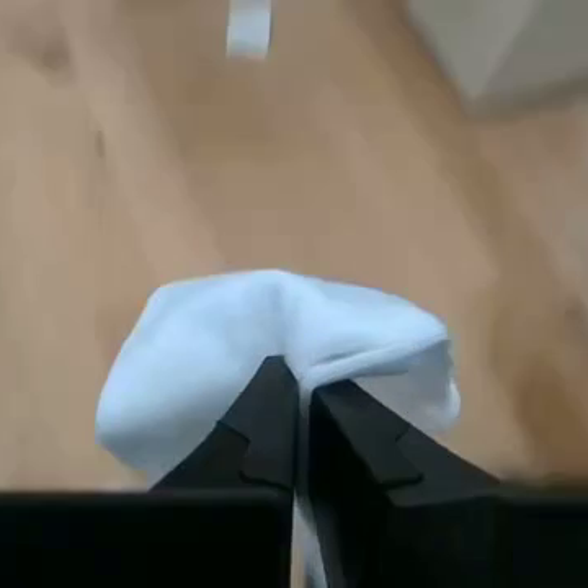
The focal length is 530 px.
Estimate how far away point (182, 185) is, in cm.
38.6
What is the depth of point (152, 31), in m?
0.438
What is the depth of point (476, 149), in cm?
42.0
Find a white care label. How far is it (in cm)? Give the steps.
Pixel: (253, 49)
Endpoints: (227, 29), (270, 29)
Size in pixels = 270 - 227 = 43 px
Actual size ~ 3.6 cm
Depth = focal length * actual size / size in pixels = 530 * 3.6 / 43 = 44.4 cm
